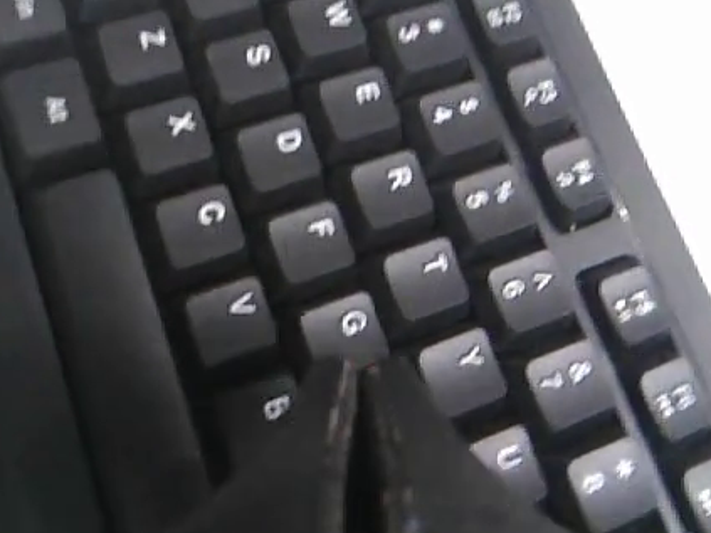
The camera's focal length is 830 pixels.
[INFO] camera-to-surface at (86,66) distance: 6.3 inches
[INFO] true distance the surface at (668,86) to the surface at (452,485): 6.2 inches
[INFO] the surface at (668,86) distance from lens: 8.2 inches
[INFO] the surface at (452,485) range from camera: 3.2 inches
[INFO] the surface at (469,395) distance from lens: 6.1 inches
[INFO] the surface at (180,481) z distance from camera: 5.6 inches
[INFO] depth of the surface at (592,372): 6.3 inches
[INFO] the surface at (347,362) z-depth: 4.5 inches
